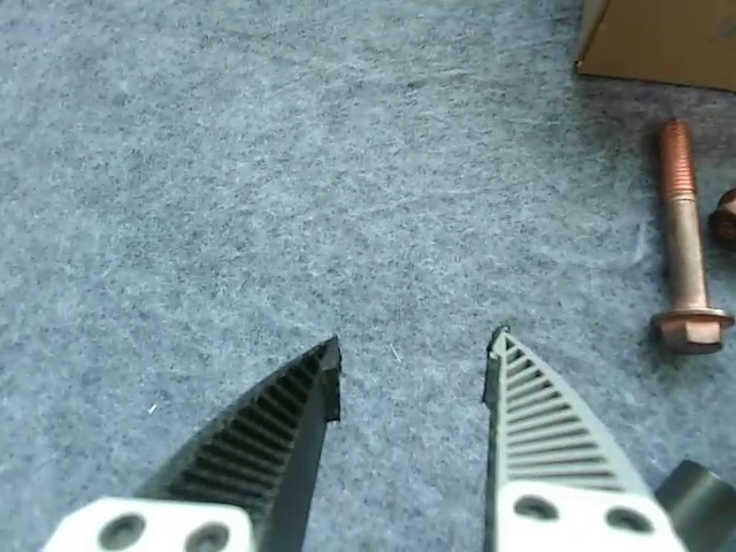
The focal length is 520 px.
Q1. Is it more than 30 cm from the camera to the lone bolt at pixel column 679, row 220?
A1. No

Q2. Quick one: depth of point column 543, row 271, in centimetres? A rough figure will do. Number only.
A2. 16

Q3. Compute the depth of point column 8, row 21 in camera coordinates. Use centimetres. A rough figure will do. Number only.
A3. 21

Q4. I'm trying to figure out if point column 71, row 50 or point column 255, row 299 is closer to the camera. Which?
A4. point column 255, row 299

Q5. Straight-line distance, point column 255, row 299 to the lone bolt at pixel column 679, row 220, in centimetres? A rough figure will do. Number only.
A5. 13

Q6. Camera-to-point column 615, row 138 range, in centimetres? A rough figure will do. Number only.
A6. 17

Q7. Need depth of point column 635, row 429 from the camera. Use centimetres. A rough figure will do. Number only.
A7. 15

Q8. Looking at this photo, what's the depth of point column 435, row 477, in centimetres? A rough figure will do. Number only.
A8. 15

